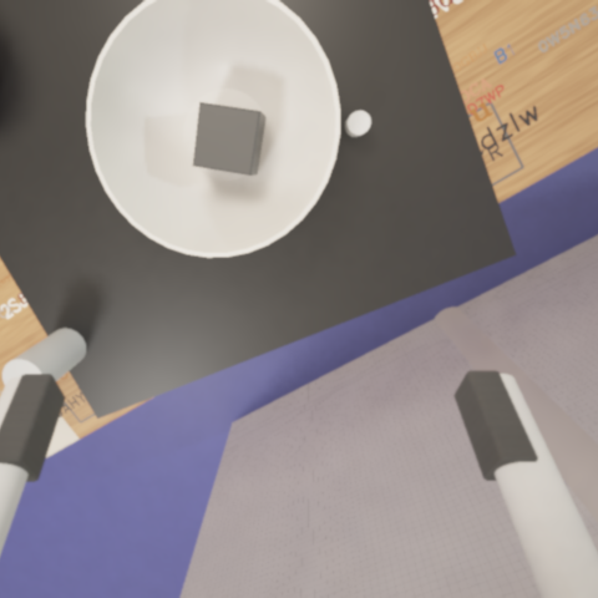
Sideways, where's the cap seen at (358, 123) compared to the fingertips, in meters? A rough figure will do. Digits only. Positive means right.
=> 0.08
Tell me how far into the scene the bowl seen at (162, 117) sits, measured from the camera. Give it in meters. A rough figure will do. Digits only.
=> 0.38
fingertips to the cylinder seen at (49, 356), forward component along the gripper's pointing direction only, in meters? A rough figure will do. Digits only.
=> 0.17
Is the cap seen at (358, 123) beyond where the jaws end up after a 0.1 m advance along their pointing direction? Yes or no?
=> yes
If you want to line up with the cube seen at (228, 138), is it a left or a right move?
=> left
